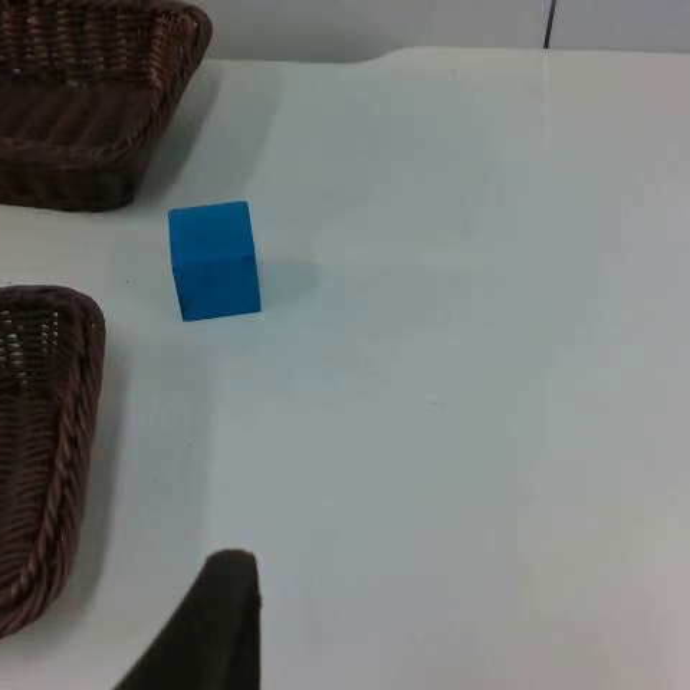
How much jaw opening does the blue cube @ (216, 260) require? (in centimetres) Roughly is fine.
5 centimetres
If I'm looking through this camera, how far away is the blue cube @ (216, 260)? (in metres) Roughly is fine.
0.50 metres
